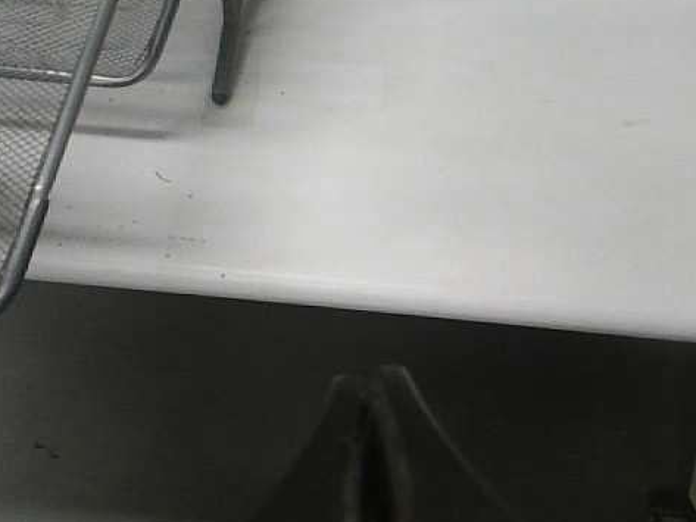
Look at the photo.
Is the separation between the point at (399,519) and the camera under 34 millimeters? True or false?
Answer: false
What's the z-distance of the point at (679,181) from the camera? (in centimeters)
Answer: ~39.9 centimeters
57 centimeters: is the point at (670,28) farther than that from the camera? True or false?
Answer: false
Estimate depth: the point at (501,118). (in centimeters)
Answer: ~41.8 centimeters
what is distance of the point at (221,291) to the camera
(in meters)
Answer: ~0.380 meters
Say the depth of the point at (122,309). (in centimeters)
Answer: ~92.1 centimeters
